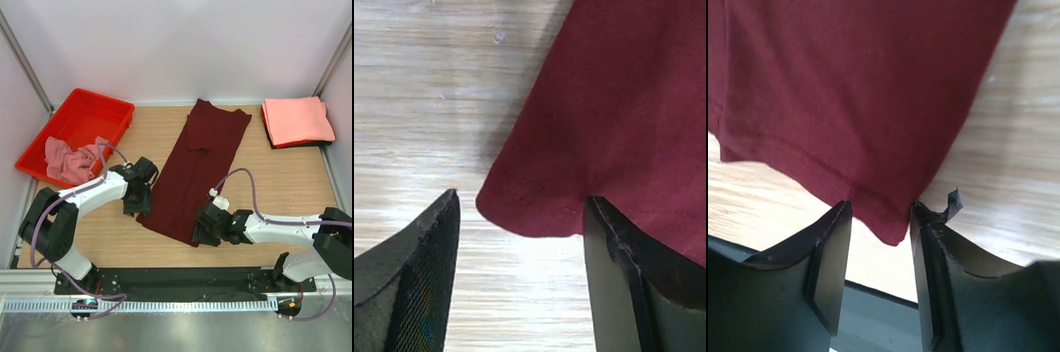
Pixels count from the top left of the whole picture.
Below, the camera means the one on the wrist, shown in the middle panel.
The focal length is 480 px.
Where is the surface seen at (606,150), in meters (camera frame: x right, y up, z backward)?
(0.026, 0.009, -0.163)

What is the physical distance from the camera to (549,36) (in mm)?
138

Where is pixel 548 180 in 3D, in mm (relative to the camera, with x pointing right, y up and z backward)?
(7, -2, -171)

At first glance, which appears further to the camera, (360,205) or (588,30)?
(360,205)

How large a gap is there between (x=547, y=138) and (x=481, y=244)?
0.205 feet

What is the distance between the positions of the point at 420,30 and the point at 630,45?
0.202 feet

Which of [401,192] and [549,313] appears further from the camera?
[549,313]

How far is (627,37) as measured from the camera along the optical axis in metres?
0.14

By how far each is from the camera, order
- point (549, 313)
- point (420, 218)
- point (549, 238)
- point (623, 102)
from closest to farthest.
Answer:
point (420, 218)
point (623, 102)
point (549, 238)
point (549, 313)

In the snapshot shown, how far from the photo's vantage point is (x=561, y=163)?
6.57 inches

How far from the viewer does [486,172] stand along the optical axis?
174 millimetres

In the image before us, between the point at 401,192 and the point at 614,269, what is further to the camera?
the point at 401,192

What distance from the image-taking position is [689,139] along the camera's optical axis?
0.16 m

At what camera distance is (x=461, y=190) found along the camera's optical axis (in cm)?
18.0

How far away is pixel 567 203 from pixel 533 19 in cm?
7.1

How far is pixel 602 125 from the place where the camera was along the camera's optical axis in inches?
6.21

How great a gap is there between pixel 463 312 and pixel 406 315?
0.517ft

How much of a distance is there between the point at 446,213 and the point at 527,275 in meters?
0.10

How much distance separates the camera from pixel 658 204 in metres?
0.18

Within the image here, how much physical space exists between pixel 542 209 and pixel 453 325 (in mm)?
96

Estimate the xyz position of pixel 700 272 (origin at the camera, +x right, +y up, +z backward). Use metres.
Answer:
(0.030, -0.017, -0.085)

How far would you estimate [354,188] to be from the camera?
17.9 centimetres

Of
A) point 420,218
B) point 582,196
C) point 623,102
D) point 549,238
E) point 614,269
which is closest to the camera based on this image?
point 614,269
